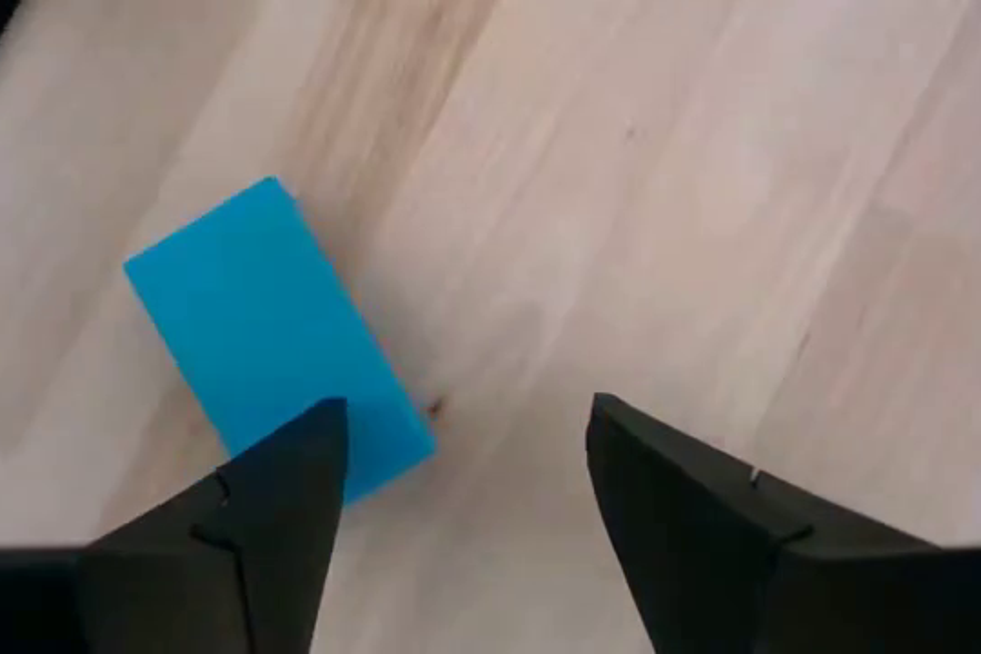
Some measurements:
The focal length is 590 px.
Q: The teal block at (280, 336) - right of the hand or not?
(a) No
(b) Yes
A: a
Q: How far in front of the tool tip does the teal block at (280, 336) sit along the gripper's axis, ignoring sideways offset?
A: 0.8 centimetres
